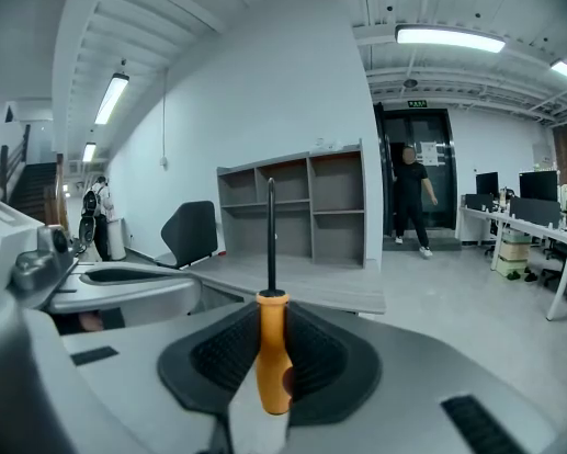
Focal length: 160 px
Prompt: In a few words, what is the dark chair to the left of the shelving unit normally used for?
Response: Sitting at a desk.

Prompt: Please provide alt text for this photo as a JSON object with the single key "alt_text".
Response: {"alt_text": "A gripper holds an orange-handled screwdriver upright in an office with desks, a grey shelving unit, and a person dressed in black near a doorway."}

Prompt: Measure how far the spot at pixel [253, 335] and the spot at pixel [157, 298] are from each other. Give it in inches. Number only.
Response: 3

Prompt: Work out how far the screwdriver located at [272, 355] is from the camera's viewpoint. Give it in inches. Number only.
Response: 4

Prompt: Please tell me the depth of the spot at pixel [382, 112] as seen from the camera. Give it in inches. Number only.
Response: 101

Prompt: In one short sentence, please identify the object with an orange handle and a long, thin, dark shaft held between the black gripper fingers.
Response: It is a screwdriver.

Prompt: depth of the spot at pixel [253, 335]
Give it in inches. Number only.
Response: 4

